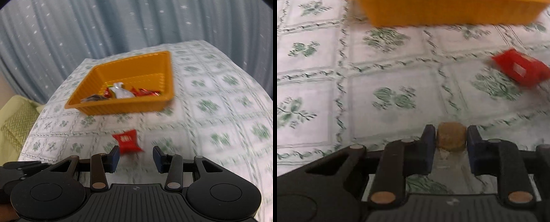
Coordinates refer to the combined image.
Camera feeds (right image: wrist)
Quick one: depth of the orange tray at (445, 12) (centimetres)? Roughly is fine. That's 25 centimetres.
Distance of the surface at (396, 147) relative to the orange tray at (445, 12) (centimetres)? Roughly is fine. Just about 20 centimetres.
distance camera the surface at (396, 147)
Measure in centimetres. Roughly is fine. Close to 10 centimetres.
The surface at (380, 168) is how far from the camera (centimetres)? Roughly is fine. It's 8 centimetres away.
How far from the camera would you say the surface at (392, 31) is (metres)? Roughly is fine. I'd estimate 0.27 metres.
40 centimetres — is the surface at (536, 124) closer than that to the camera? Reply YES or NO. YES
